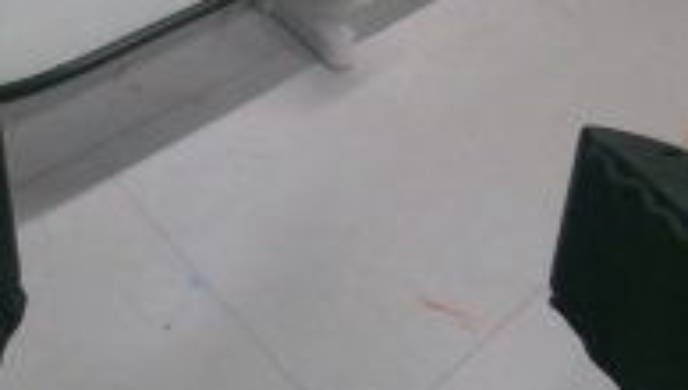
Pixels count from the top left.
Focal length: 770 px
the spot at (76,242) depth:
16.2 cm
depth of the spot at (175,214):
17.3 cm
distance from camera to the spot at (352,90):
21.2 cm
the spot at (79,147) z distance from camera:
17.7 cm
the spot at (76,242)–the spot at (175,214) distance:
2.4 cm
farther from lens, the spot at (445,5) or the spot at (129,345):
the spot at (445,5)
